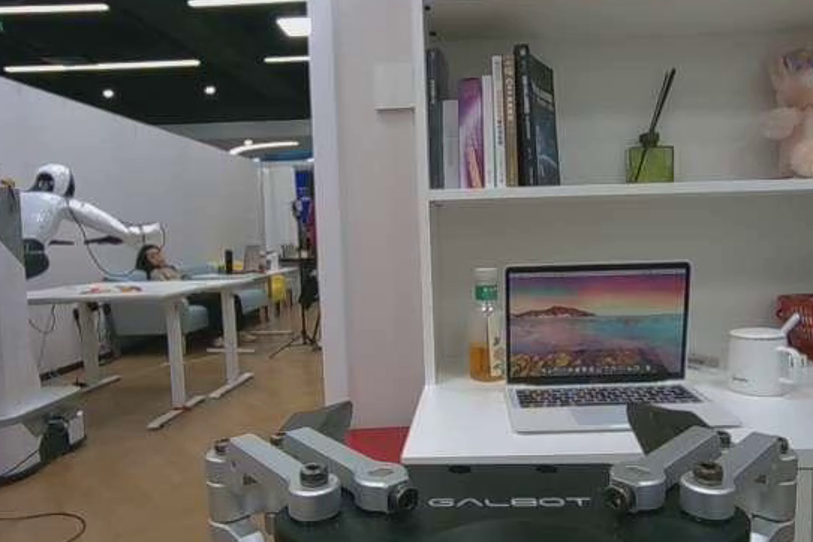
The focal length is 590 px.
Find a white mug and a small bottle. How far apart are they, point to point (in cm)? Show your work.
White mug: pixel (765, 367), depth ~ 90.7 cm
Small bottle: pixel (485, 348), depth ~ 104.8 cm
Offset across the image ~ 42.8 cm
Depth offset = 104.8 - 90.7 = 14.1 cm
Straight-line distance = sqrt(offset across the image**2 + depth offset**2) = sqrt(42.8**2 + 14.1**2) = 45.1 cm
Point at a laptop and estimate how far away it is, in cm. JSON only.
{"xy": [596, 333], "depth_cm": 96.1}
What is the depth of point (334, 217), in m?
1.267
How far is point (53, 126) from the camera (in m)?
4.409
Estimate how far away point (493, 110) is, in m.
1.058
